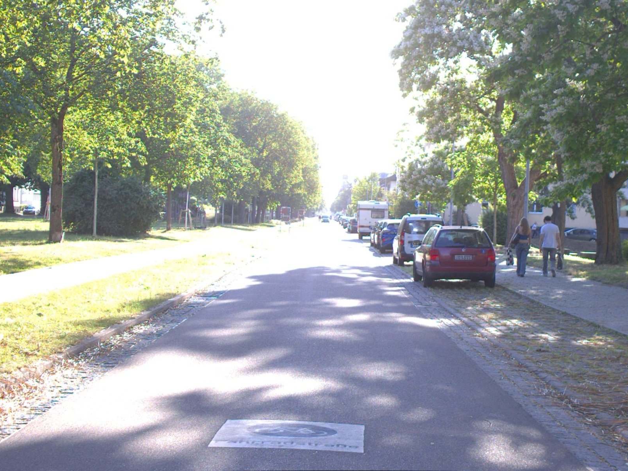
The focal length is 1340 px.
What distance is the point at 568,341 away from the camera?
18.2 meters

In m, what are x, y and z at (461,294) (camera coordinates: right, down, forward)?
(3.26, 1.29, 29.58)

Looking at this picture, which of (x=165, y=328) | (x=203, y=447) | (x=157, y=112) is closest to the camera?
(x=203, y=447)

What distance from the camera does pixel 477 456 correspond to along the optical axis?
8.79 m

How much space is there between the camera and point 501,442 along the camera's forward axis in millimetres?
9476

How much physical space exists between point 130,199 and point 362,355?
44.6 m

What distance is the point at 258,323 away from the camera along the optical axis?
1944 cm

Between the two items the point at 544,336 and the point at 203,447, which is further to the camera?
the point at 544,336

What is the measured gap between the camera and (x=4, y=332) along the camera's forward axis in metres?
15.1

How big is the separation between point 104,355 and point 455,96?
4636 centimetres

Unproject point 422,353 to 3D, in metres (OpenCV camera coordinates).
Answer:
(1.30, 1.39, 16.02)

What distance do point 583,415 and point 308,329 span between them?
7.70 metres

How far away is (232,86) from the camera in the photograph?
72.6 m

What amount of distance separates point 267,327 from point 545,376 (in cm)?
546

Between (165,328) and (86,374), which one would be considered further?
(165,328)

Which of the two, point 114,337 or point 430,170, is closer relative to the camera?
point 114,337

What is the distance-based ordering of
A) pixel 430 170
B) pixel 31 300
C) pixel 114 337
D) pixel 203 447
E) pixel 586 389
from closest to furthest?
pixel 203 447 < pixel 586 389 < pixel 114 337 < pixel 31 300 < pixel 430 170

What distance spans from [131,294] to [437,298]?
7651 mm

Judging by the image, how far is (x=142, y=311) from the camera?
65.7 ft

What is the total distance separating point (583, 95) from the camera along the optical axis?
3389 centimetres

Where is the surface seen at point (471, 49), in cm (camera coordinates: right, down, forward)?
(642, -751, 5461)

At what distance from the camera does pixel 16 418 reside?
32.1ft

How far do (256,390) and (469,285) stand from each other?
21.4 metres
